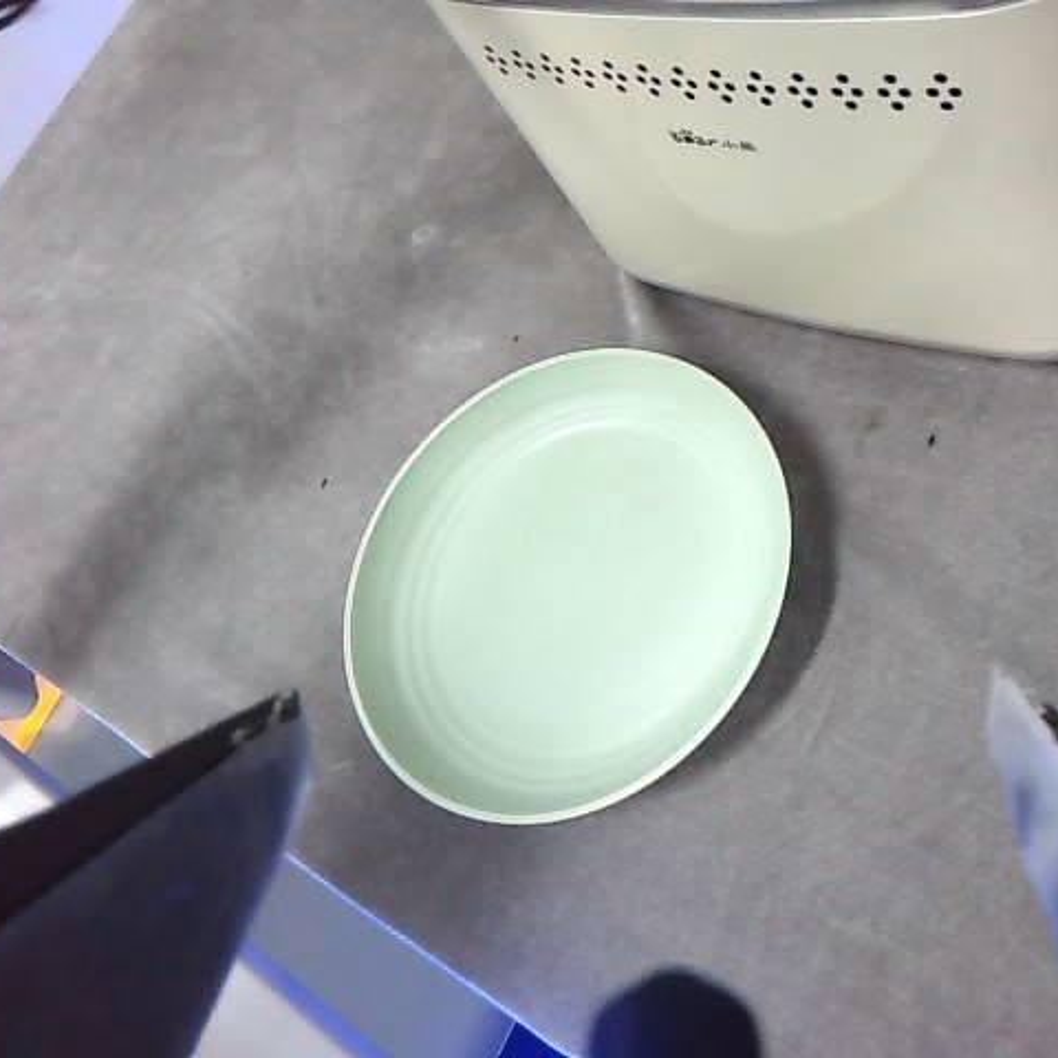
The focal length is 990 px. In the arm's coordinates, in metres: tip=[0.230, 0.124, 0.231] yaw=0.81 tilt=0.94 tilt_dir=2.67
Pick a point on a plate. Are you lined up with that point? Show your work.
Plate: pixel (569, 578)
Going straight down, the gripper lands at: (906, 933)
Gap right in the image ≈ -0.120 m
Gap up in the image ≈ 0.138 m
Image right, in the arm's axes = (cos(yaw), sin(yaw)) = (cos(0.81), sin(0.81)) = (0.689, 0.724)
Image up, in the arm's axes = (-sin(yaw), cos(yaw)) = (-0.724, 0.689)
Move = gap right * image right + gap up * image up = -0.120 * (0.689, 0.724) + 0.138 * (-0.724, 0.689) = (-0.183, 0.008) m
New position = tip + move = (0.230, 0.124) + (-0.183, 0.008) = (0.047, 0.132) m
Length of the move = sqrt((-0.183)^2 + 0.008^2) = 0.183 m
Lined up (within 0.02 m)? 0.183 >= 0.02, so no
